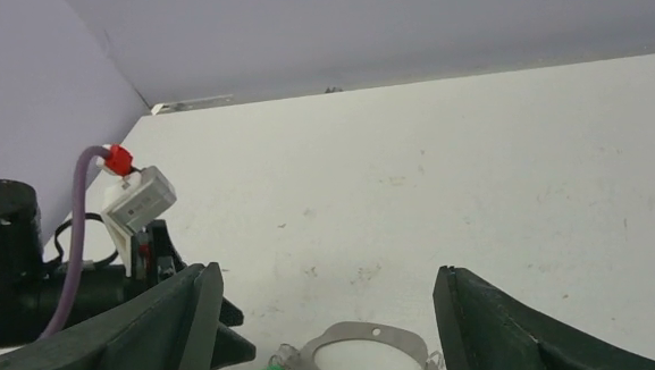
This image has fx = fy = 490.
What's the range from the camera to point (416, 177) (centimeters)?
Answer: 61.9
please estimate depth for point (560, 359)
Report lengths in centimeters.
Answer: 7.5
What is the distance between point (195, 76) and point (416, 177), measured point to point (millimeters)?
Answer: 533
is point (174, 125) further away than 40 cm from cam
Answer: Yes.
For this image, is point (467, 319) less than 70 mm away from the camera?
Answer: No.
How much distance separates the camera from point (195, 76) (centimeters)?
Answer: 95.7
